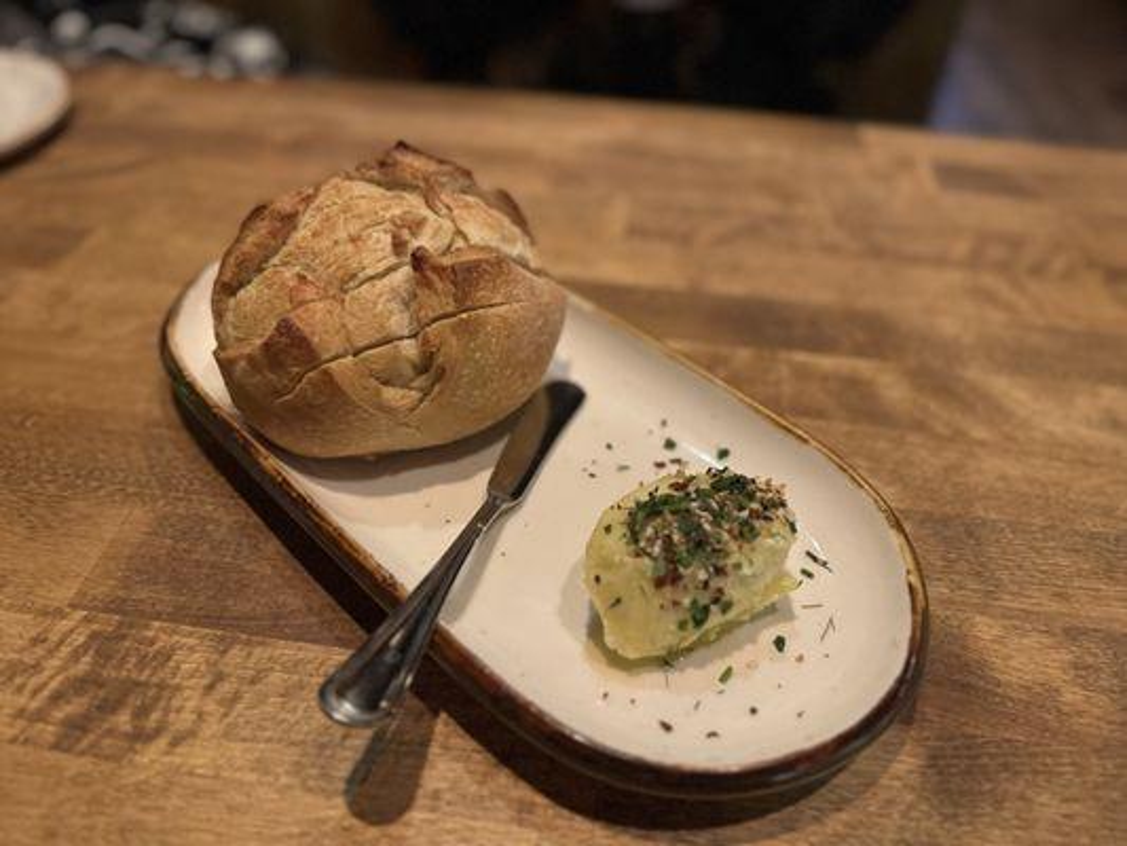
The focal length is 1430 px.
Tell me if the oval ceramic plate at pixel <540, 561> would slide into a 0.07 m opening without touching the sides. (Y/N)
N
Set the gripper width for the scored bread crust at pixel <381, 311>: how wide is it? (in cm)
12.1 cm
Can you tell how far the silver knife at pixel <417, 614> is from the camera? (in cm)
45.5 cm
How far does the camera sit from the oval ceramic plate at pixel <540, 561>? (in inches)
19.8 in
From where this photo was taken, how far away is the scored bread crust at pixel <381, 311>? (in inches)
19.8 in
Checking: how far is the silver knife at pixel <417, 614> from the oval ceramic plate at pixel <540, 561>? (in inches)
2.5 in
